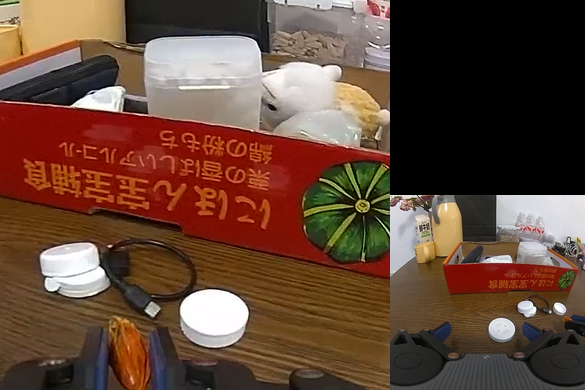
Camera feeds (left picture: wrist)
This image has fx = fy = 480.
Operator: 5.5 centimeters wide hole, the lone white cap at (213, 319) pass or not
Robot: yep
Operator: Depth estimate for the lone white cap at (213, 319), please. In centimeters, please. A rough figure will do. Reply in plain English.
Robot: From where the picture was taken, the lone white cap at (213, 319) is about 20 centimeters away.
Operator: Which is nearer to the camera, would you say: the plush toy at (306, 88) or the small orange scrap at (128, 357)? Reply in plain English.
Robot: Between the plush toy at (306, 88) and the small orange scrap at (128, 357), the one closer to the camera is the small orange scrap.
